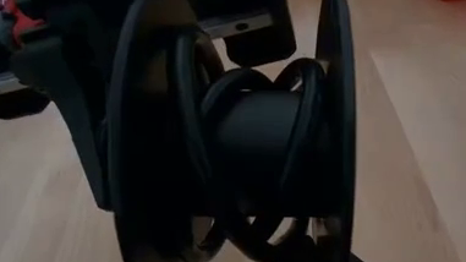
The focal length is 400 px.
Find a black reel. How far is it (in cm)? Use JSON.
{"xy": [230, 141], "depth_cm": 10.1}
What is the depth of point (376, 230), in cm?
25.3
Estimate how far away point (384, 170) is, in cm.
28.5
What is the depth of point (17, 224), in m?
0.289
